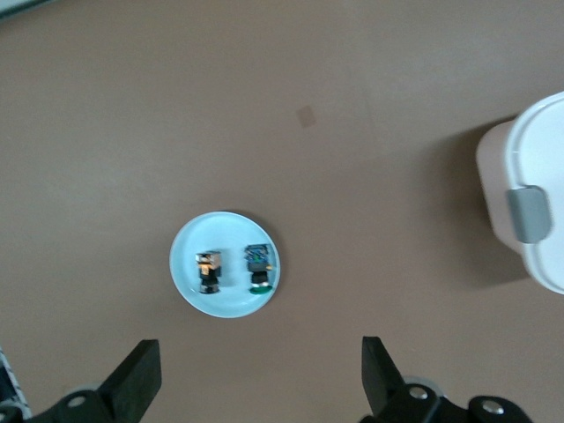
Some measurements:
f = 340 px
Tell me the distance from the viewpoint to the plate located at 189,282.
Looks like 59.9 cm.
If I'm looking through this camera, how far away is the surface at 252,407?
63.5 cm from the camera.
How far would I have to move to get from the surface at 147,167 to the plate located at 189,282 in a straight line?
Looks like 20.9 cm.
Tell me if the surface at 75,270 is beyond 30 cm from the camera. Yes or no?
Yes
